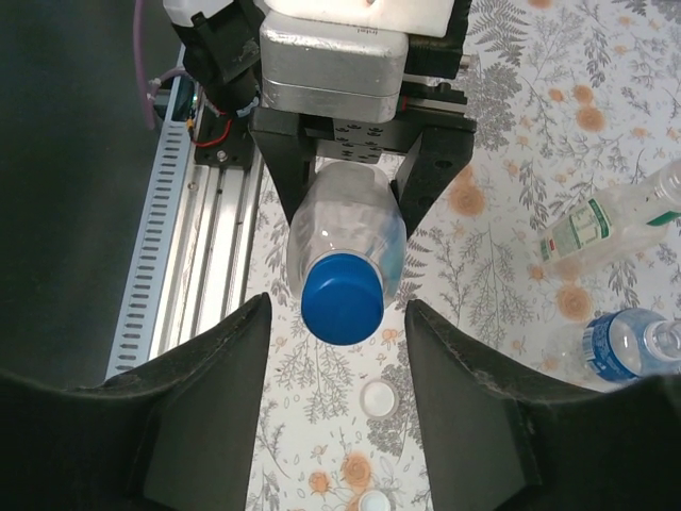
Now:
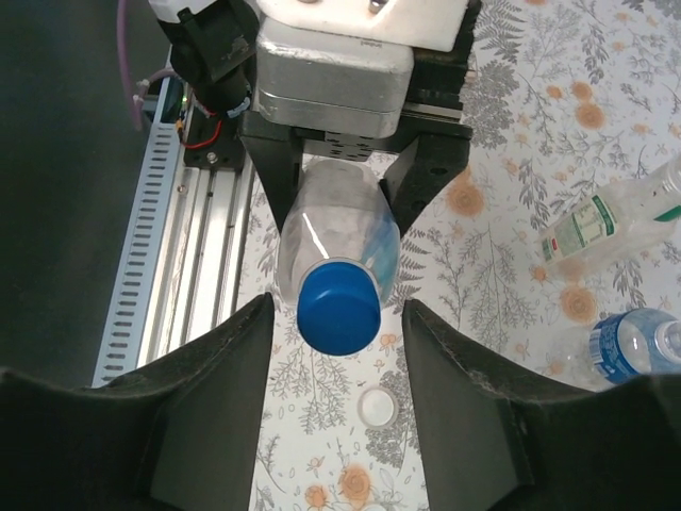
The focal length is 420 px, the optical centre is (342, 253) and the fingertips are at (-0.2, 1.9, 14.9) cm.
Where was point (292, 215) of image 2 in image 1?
[300, 211]
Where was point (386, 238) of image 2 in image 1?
[393, 234]
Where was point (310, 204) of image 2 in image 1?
[319, 201]
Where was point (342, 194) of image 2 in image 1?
[351, 191]
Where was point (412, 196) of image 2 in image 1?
[419, 191]
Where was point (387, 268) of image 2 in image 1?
[393, 262]
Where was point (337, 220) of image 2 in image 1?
[345, 216]
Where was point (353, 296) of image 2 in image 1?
[357, 286]
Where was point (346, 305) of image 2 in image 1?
[350, 295]
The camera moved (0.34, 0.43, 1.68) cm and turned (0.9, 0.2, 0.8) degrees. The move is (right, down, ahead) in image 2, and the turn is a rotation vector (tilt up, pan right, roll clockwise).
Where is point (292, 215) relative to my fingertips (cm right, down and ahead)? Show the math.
Match in image 1: (300, 211)
Lens distortion: small
Corrected for the turn = (300, 211) rotated by (-0.9, -0.2, -0.8) degrees = (298, 218)
Parallax in x = 298 − 292 = 6 px, too small to triangulate
Depth by eye ≈ 19.7 cm
Right of the camera = (x − centre x) × depth / focal length = (292 − 342) × 19.7 / 420 = -2.3 cm
Down from the camera = (y − centre y) × depth / focal length = (215 − 253) × 19.7 / 420 = -1.8 cm
From the fingertips = (right, down, depth) − fingertips = (-2.3, -1.8, 19.7) − (-0.2, 1.9, 14.9) = (-2.1, -3.7, 4.8) cm
Between the fingers? no
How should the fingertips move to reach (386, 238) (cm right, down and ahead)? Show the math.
Match in image 1: (393, 234)
Lens distortion: too large to triangulate
Depth by eye ≈ 18.6 cm
Right of the camera = (x − centre x) × depth / focal length = (386 − 342) × 18.6 / 420 = 1.9 cm
Down from the camera = (y − centre y) × depth / focal length = (238 − 253) × 18.6 / 420 = -0.7 cm
From the fingertips = (right, down, depth) − fingertips = (1.9, -0.7, 18.6) − (-0.2, 1.9, 14.9) = (2.1, -2.6, 3.7) cm
Between the fingers? no
